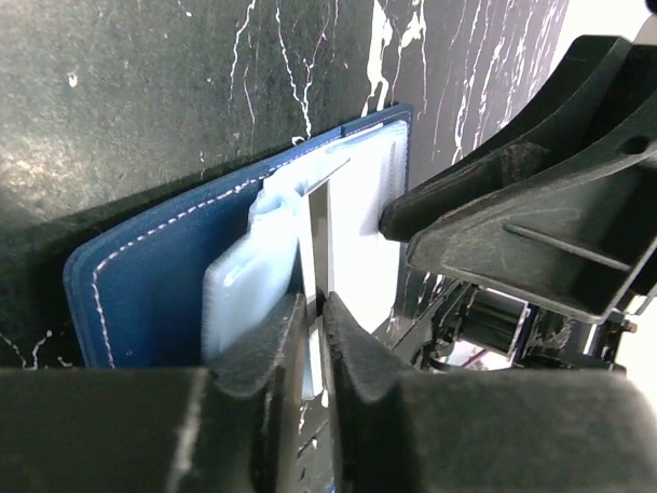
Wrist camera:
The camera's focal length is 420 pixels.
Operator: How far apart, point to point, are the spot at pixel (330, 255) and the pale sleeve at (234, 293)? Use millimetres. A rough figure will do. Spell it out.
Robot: fifty-one millimetres
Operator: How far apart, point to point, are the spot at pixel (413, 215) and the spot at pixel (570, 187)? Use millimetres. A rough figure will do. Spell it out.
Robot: fifty-five millimetres
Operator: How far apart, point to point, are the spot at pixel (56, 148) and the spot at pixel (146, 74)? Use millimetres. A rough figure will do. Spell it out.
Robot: twenty-two millimetres
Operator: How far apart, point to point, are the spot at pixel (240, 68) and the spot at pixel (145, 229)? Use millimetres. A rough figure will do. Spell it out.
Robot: forty-five millimetres
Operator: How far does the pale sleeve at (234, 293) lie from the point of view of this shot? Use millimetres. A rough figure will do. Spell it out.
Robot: ninety-eight millimetres
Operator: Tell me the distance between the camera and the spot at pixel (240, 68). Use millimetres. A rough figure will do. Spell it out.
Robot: one hundred millimetres
